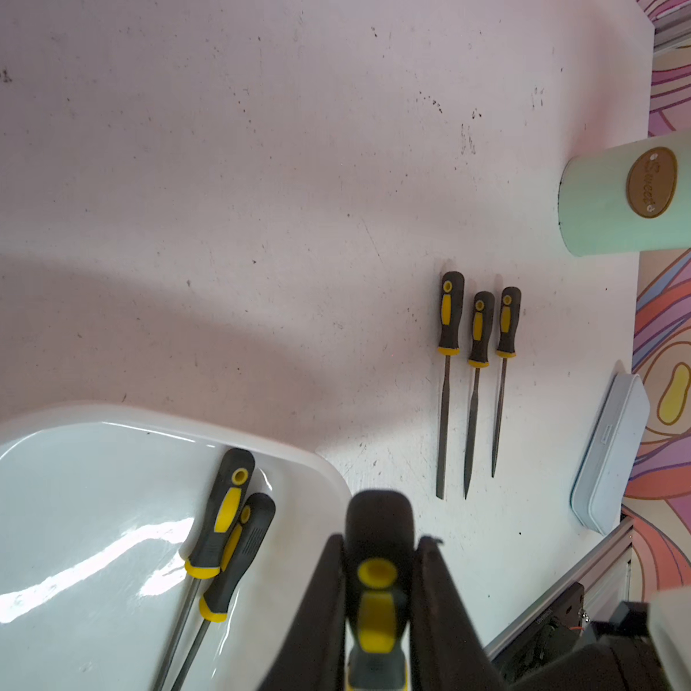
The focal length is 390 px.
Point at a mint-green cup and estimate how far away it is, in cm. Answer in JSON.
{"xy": [618, 209], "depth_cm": 37.6}
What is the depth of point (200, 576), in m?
0.195
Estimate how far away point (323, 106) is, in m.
0.235
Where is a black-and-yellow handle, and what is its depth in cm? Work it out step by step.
Pixel: (453, 279)
Opposite edges: (448, 355), (453, 271)
Size in the image = √((453 - 448)² + (355 - 271)²) = 84 px
Real size ≈ 6.2 cm
Depth = focal length × real size / size in the image = 390 × 6.2 / 84 = 28.8 cm
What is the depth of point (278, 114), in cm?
21.7
